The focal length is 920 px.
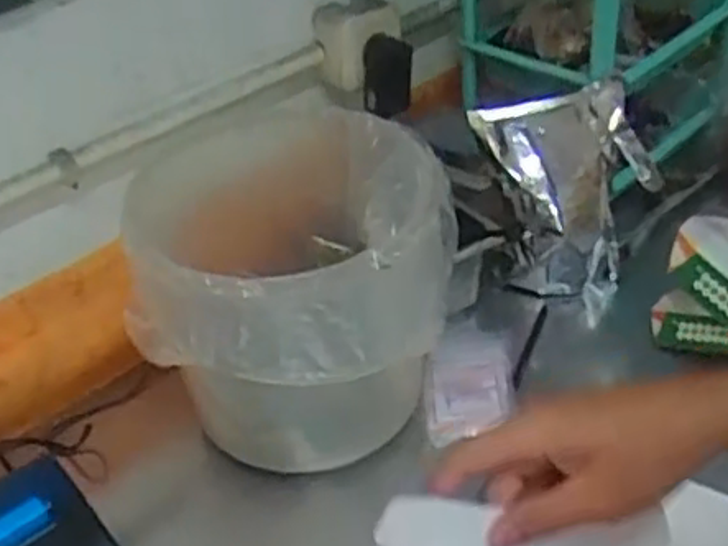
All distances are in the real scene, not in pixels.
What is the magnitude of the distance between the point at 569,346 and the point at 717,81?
0.394m

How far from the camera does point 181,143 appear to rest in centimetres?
83.4

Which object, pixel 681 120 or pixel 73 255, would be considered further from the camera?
pixel 681 120

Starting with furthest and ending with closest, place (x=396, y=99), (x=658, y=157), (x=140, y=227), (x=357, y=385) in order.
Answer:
(x=658, y=157) → (x=396, y=99) → (x=140, y=227) → (x=357, y=385)

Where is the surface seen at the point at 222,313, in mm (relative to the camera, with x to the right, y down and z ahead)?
(-104, 29, 674)

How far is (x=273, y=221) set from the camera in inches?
36.01

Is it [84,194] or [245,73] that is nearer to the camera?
[84,194]

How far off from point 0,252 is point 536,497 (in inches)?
20.18

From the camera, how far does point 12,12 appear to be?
27.38 inches

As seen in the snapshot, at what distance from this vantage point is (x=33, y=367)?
2.864ft

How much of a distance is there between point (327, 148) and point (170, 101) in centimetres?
17.9

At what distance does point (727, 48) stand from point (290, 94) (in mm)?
565

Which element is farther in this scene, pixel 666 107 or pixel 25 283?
pixel 666 107

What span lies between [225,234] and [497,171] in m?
0.285

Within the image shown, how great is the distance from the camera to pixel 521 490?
47.4cm

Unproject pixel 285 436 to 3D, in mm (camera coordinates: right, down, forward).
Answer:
(-69, 143, 805)

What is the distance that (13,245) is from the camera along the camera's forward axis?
775mm

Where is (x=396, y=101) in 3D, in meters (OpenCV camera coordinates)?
(0.036, -0.189, 1.014)

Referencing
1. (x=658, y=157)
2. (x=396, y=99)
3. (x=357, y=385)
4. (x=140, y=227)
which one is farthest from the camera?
(x=658, y=157)

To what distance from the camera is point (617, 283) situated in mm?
1043

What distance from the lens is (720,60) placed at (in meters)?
1.138

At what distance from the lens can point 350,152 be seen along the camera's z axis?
0.833 meters

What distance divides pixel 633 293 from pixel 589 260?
8.2cm
